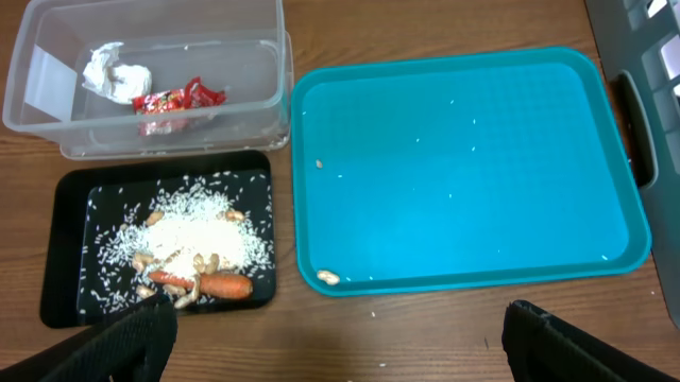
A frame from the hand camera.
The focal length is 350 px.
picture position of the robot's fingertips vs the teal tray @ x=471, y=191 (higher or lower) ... Lower.
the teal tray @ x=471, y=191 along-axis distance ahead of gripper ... 318mm.
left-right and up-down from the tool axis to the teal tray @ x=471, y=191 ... Right 162mm and down 118mm.
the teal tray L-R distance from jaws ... Right 162mm.
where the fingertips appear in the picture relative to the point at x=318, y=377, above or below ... Above.
